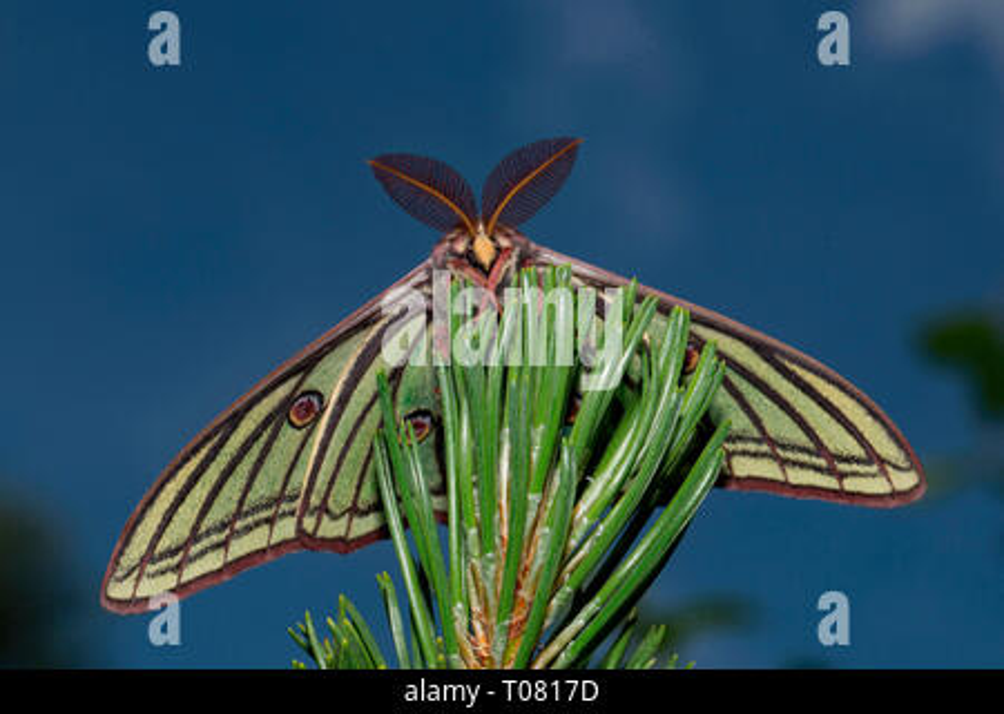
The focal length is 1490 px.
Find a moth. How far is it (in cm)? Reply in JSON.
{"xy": [335, 407], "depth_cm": 13.5}
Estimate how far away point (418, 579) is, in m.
0.105
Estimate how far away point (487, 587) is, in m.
0.104
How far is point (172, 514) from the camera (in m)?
0.134
